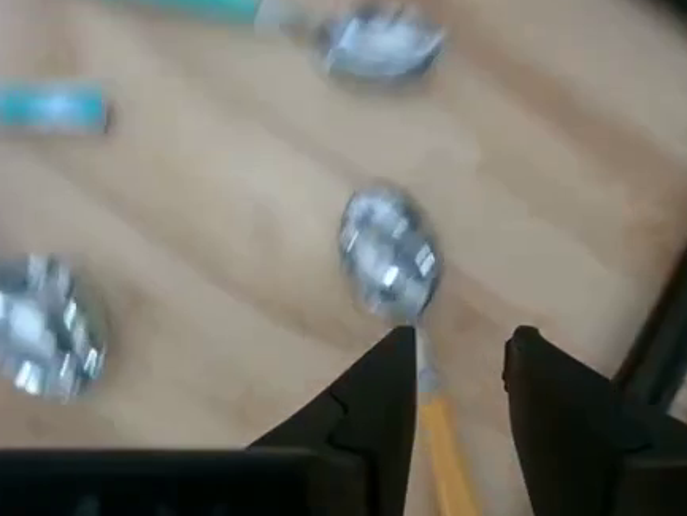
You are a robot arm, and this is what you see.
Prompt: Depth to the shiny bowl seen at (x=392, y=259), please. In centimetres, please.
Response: About 23.2 cm from the camera.

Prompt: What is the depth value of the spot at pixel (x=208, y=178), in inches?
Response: Looks like 9.3 in.

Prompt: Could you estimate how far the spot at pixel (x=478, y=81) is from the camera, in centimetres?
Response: Around 24.4 cm.

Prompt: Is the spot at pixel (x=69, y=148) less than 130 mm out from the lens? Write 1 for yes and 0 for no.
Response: 0

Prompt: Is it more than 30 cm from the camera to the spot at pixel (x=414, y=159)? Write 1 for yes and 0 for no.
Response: 0

